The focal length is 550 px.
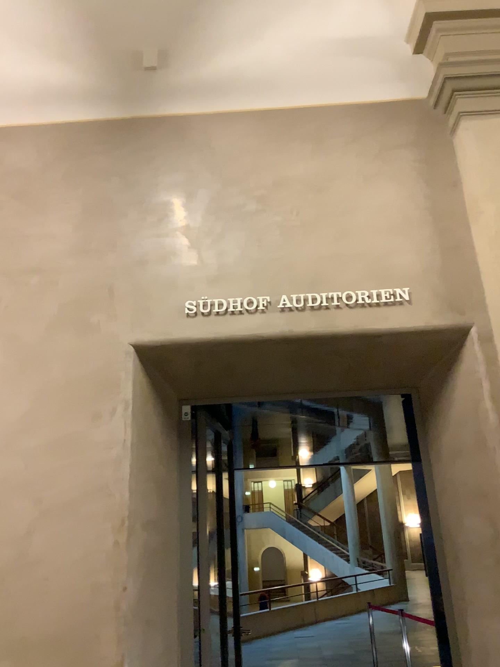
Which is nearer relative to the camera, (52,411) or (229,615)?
(52,411)

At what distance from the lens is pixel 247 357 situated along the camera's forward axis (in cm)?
309

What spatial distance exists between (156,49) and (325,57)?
1112 millimetres

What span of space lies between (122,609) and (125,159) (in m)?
2.46

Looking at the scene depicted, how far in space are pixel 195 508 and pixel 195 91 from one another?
2.64 metres

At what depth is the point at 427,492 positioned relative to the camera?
3.22 m

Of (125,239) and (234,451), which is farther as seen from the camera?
(234,451)

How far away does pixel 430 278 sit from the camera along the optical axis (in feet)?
9.92

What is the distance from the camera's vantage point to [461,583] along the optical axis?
9.55 feet

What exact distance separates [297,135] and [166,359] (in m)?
1.58

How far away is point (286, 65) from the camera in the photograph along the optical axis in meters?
3.57

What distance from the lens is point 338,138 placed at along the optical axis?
3369mm

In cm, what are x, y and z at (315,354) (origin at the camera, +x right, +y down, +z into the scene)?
(37, 16, 309)

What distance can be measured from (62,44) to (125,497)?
2.96 metres

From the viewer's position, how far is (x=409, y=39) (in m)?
3.51

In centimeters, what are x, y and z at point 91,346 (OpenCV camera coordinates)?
(-84, 11, 295)

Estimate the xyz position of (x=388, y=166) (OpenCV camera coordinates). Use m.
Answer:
(0.82, -0.94, 3.28)

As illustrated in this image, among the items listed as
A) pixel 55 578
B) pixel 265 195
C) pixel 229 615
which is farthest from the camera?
pixel 229 615

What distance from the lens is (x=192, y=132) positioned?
11.2ft

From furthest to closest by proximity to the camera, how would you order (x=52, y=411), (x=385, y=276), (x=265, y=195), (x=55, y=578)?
1. (x=265, y=195)
2. (x=385, y=276)
3. (x=52, y=411)
4. (x=55, y=578)

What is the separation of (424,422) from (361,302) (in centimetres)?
89

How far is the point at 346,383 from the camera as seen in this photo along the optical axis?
3320 millimetres

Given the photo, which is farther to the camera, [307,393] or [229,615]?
[229,615]
